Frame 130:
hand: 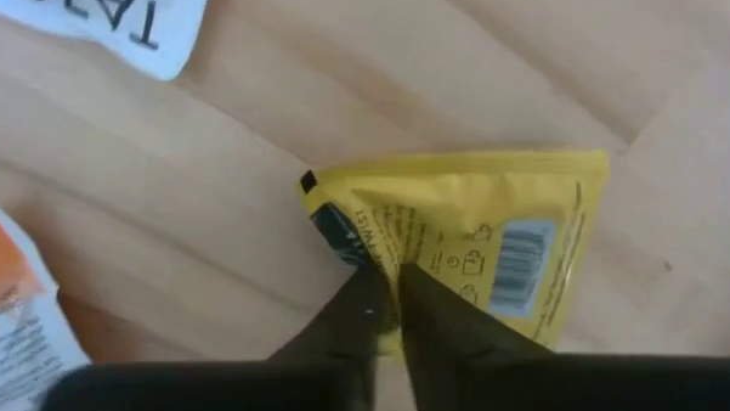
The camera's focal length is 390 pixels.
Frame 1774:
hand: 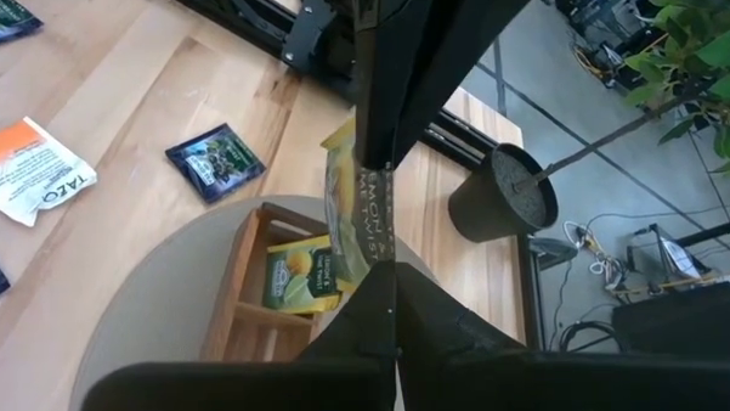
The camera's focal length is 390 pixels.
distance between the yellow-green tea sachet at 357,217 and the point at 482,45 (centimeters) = 6
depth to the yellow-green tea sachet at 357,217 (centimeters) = 13
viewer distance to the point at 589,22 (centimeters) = 428
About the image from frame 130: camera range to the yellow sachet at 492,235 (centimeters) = 10
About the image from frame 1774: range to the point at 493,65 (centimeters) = 291
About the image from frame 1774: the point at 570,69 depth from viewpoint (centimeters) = 377
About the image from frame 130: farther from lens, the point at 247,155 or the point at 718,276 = point at 718,276
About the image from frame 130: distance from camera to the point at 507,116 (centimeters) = 10
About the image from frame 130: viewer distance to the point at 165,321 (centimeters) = 10
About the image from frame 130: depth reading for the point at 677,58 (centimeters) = 10
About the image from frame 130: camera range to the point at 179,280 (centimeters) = 10
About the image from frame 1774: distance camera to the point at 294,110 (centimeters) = 48
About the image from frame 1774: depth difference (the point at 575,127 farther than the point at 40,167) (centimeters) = 292
